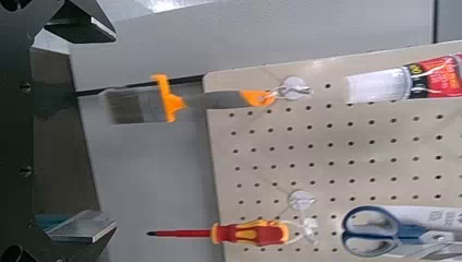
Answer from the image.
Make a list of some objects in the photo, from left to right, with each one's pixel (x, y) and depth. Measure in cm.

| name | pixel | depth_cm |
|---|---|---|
| orange grey scraper brush | [149, 104] | 31.6 |
| red yellow screwdriver | [259, 233] | 30.0 |
| clear plastic hook | [293, 87] | 33.6 |
| clear plastic hook | [300, 200] | 37.3 |
| beige pegboard | [347, 156] | 35.2 |
| blue scissors | [368, 240] | 29.8 |
| red white glue tube | [440, 76] | 22.5 |

